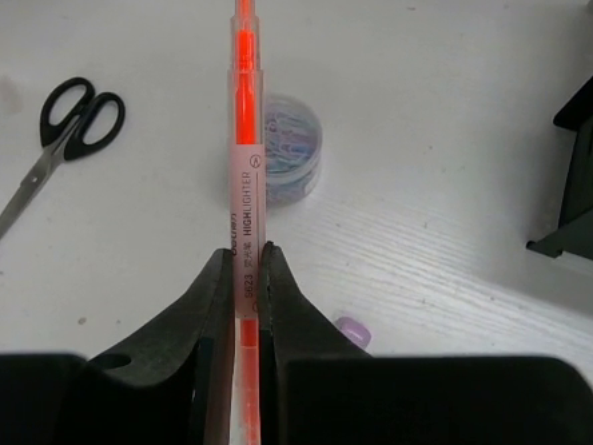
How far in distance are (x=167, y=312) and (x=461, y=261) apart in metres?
0.296

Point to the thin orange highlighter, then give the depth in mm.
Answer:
(245,134), 135 mm

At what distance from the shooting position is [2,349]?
34.3 centimetres

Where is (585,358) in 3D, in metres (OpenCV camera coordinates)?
(0.181, 0.085, 0.343)

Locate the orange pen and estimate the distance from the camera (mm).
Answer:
(243, 107), 135 mm

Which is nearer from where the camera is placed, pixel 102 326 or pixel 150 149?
pixel 102 326

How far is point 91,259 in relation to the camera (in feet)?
1.183

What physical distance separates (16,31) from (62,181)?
0.146 meters

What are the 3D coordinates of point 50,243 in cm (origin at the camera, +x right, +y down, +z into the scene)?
(-17.3, 1.5, 36.3)

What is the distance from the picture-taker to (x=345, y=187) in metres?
0.376

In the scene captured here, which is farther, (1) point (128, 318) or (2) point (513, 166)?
(2) point (513, 166)

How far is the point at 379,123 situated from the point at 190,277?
0.176m

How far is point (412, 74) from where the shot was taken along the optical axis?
0.403m

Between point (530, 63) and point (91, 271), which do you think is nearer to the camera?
point (91, 271)

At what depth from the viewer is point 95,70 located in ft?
1.325

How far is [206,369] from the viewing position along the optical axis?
71mm

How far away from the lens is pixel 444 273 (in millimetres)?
359

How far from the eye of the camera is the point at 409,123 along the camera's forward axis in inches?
15.39

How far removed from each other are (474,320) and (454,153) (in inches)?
4.64
